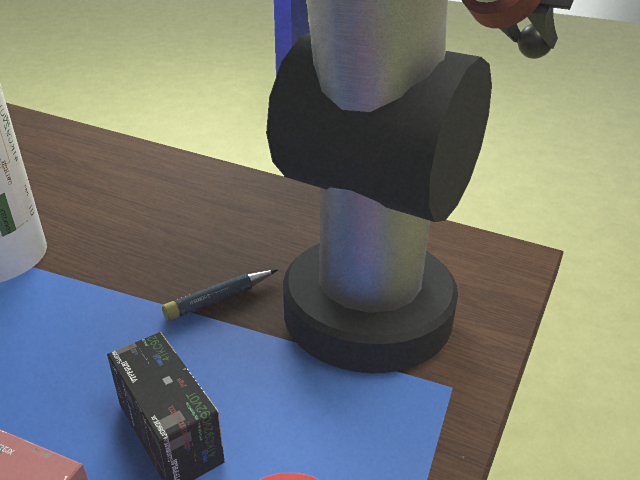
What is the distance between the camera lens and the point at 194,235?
1.833 feet

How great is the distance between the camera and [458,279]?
507 millimetres

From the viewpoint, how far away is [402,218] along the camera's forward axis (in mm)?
376

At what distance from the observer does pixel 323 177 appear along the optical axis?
367mm

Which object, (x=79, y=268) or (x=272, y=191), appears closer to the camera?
(x=79, y=268)

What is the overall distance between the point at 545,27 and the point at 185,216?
16.29 inches

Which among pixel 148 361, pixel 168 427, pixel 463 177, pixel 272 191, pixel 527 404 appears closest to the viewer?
pixel 168 427

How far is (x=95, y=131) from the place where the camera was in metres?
0.752

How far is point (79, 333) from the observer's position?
0.446 m

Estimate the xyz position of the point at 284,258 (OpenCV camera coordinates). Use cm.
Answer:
(-3.1, 1.6, 53.0)

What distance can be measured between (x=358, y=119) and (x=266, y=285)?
20.6 cm

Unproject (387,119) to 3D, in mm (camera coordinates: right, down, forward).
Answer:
(36, -65, 325)

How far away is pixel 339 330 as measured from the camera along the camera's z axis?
0.401 m

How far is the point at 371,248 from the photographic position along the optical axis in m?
0.386

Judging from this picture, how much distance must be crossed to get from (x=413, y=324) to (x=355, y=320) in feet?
0.128

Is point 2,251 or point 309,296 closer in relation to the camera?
point 309,296

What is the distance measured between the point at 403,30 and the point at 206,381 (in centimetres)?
25.7
